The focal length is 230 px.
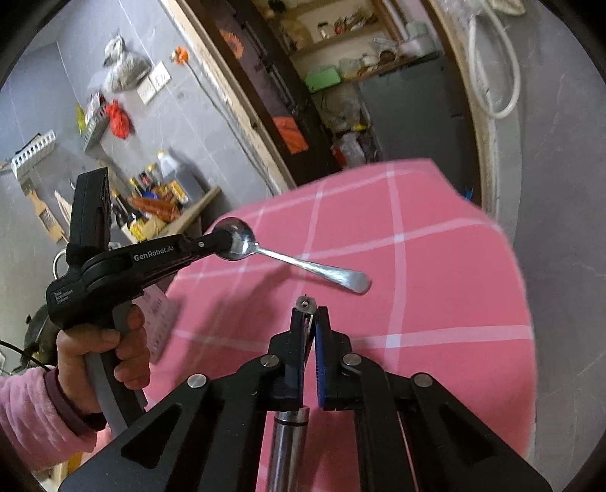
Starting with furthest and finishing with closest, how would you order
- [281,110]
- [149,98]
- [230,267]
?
[281,110]
[149,98]
[230,267]

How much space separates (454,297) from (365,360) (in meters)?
0.10

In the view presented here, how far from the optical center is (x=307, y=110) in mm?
1300

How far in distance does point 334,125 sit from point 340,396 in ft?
6.68

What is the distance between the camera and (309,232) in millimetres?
278

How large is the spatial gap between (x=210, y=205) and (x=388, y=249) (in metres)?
0.85

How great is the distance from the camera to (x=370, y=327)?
0.15 meters

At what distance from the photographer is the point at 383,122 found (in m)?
0.84

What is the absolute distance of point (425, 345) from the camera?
11.8cm

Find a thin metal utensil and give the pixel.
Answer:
(285, 446)

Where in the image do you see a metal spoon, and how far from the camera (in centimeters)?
(242, 239), 22.2 centimeters

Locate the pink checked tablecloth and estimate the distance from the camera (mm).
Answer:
(435, 265), 161 mm

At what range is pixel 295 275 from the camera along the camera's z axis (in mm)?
246

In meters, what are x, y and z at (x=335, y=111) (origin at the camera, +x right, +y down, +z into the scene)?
(0.257, -1.184, 1.649)

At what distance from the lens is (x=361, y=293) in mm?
184

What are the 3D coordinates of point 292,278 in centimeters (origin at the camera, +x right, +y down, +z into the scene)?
(-1.2, 2.5, 24.5)

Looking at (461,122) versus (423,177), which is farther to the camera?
(461,122)

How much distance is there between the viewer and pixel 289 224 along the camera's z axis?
12.18 inches

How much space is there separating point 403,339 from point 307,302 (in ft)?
0.22

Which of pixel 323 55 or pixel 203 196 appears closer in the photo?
pixel 203 196
